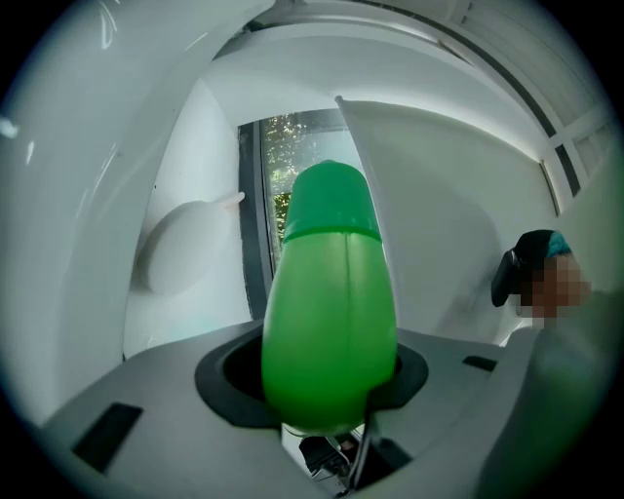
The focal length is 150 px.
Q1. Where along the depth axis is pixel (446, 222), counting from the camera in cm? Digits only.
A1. 25.9

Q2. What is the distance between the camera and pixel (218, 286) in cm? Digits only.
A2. 26.6

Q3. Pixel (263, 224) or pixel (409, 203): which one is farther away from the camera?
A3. pixel (263, 224)

